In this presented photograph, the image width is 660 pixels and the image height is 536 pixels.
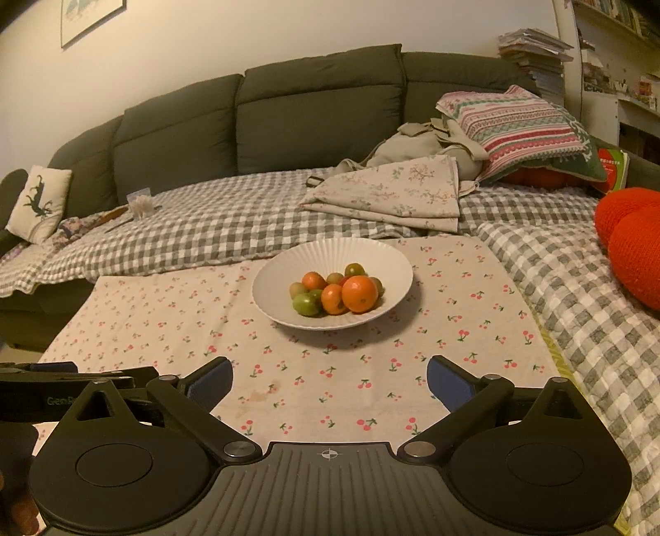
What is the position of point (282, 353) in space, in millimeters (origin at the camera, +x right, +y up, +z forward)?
(-57, -80, 354)

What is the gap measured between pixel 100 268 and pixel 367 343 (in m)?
0.638

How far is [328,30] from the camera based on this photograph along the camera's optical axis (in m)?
0.934

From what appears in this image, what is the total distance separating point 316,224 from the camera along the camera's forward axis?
55.3 cm

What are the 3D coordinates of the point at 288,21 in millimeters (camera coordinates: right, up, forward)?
(-178, 1092, 917)

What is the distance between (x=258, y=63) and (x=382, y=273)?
113.1 centimetres

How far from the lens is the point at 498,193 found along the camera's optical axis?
57.1cm

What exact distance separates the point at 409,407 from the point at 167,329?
0.358 metres

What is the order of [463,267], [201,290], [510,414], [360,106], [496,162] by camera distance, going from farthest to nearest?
[360,106], [496,162], [201,290], [463,267], [510,414]

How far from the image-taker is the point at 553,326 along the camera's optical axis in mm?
285

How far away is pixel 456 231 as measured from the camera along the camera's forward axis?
49.4cm

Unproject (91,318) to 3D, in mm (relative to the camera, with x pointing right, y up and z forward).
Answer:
(-467, -65, 465)

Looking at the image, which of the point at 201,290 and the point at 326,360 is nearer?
the point at 326,360

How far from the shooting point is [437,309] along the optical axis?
1.224ft

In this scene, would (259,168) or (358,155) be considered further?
(259,168)

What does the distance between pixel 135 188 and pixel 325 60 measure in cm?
88.7

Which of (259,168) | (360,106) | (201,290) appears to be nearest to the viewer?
(201,290)

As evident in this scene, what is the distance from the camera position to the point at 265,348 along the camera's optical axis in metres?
0.364

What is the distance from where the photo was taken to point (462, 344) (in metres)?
0.316

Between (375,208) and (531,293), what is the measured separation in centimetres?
31.4

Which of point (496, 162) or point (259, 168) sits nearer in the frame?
point (496, 162)

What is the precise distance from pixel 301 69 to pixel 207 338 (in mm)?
979

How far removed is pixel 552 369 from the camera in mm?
246
